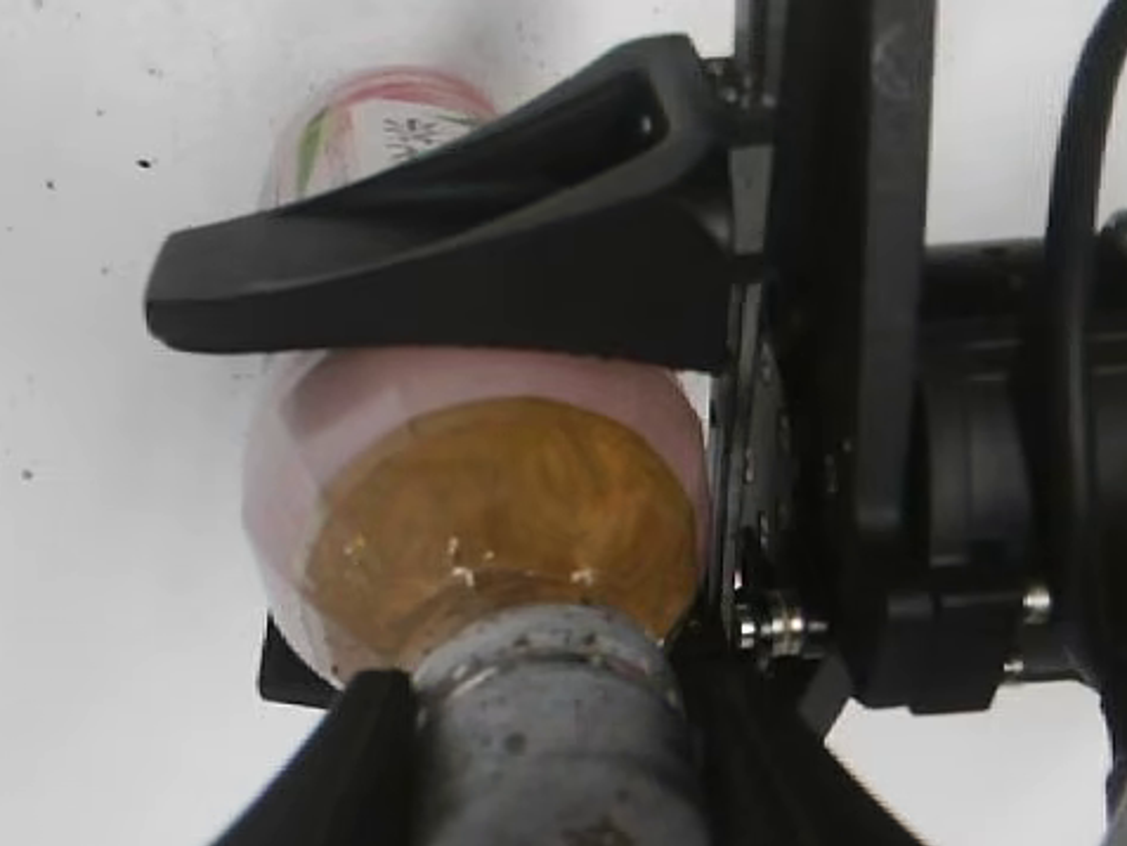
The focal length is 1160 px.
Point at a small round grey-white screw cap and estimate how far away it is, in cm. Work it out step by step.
Pixel: (551, 816)
Edge pixels: (421, 790), (700, 790)
Apparent span = 700 − 421 = 279 px
Physical span ≈ 2.5 cm
Depth = focal length × physical span / apparent span = 1160 × 2.5 / 279 = 10.4 cm
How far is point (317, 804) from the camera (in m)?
0.091
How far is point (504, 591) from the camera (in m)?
0.127
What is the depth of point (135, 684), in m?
0.352
